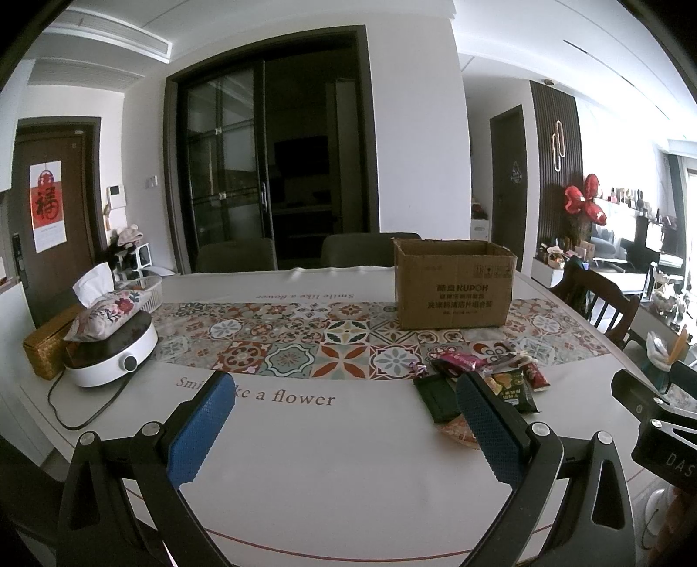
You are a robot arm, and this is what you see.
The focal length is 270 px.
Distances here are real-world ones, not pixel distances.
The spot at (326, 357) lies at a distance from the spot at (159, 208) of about 2.04 metres.
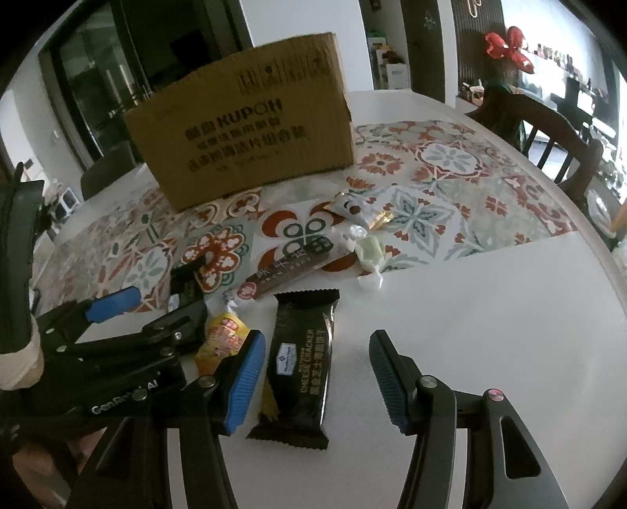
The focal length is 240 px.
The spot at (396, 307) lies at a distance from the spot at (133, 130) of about 0.30 metres.
